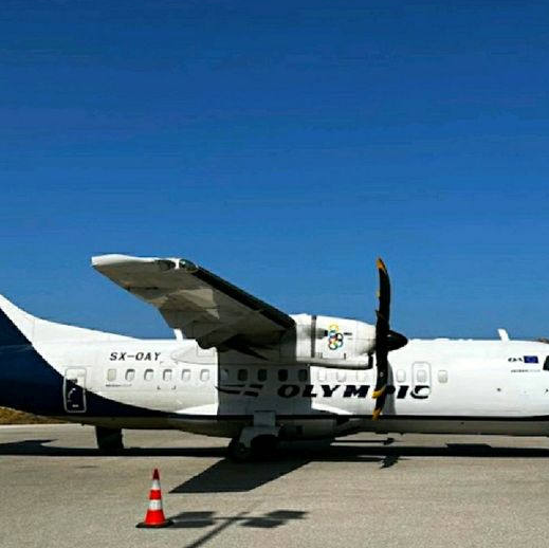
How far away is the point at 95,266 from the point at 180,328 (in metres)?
4.22

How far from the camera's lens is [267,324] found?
17.7 meters

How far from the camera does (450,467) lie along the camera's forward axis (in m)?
17.3

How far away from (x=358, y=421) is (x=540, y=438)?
11284mm

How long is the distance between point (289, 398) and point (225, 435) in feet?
6.88

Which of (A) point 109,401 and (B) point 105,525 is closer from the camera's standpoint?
(B) point 105,525

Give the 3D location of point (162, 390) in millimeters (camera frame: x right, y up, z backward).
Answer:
(-3047, -3181, -19893)

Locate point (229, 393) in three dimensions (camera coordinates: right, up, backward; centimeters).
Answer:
(-121, -318, -1948)

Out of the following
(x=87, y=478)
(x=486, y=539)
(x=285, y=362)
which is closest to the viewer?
(x=486, y=539)

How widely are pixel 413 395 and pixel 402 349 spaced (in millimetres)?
1392

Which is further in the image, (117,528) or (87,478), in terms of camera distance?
(87,478)

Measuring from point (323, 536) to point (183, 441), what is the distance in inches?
669

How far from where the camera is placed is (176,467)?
17.8m

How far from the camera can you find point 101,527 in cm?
1032

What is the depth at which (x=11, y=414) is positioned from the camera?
144ft

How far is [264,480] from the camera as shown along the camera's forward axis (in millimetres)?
15276

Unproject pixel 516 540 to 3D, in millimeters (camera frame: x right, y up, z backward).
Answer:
(3105, -3411, -9328)

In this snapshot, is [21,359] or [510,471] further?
[21,359]

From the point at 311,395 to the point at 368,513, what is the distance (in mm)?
7947

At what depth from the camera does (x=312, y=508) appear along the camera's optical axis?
1180 centimetres

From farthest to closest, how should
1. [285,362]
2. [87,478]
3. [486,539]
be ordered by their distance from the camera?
1. [285,362]
2. [87,478]
3. [486,539]

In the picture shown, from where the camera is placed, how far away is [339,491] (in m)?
13.7

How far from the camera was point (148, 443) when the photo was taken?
2506 centimetres
